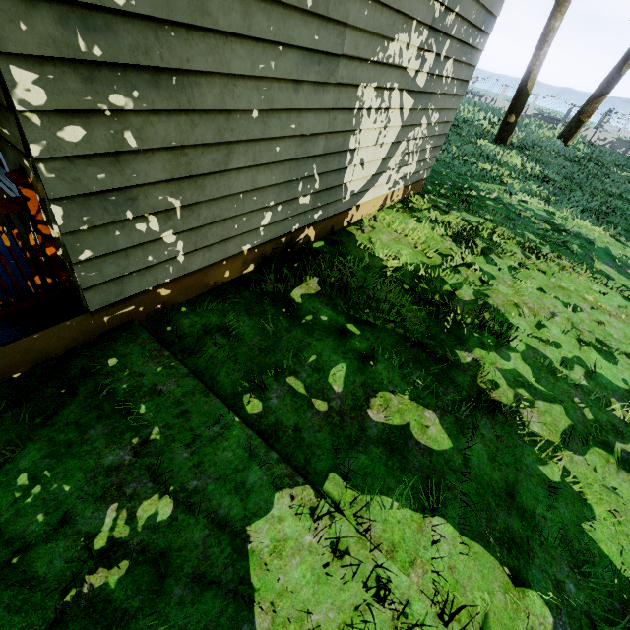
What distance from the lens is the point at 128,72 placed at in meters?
2.01

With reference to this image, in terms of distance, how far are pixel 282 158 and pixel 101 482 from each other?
337cm

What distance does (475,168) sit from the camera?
11352mm

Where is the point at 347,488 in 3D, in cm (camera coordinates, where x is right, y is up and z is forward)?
(25, -129, 235)

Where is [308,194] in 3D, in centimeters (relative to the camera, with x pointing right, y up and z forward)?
(-9, 165, 432)

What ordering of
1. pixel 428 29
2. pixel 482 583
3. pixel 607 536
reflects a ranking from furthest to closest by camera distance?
1. pixel 428 29
2. pixel 607 536
3. pixel 482 583

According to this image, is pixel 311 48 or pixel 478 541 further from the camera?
pixel 311 48

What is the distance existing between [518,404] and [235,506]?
3.09m

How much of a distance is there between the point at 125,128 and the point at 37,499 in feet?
8.21

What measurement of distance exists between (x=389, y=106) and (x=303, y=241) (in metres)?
2.35

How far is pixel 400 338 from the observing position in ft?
12.7

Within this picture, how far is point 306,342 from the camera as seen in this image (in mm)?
3496

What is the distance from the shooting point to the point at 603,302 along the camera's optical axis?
552 centimetres

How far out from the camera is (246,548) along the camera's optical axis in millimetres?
2027

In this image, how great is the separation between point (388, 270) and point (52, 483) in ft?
14.7

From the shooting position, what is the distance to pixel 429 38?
4566 mm

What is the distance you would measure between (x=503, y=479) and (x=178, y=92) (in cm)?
410

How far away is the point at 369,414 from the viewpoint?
9.78 feet

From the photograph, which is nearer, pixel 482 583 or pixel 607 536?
pixel 482 583

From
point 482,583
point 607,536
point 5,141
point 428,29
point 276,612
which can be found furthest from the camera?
point 428,29

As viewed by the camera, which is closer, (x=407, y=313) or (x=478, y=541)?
(x=478, y=541)

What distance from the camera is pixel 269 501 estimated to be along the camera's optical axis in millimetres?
2246

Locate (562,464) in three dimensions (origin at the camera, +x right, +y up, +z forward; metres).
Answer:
(2.31, -1.39, 2.94)
